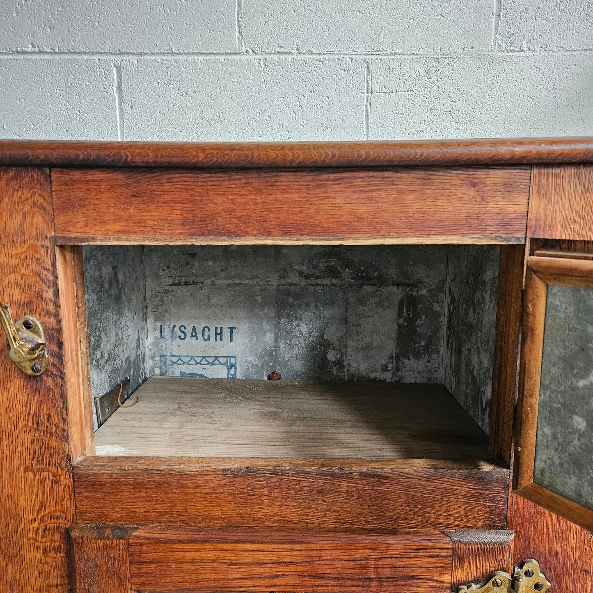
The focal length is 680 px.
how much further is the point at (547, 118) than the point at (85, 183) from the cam approximately 36.6 cm
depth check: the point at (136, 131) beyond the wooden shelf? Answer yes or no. yes
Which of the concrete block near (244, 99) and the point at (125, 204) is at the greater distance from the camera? the concrete block near (244, 99)
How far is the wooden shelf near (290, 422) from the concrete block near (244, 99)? approximately 49.4 cm
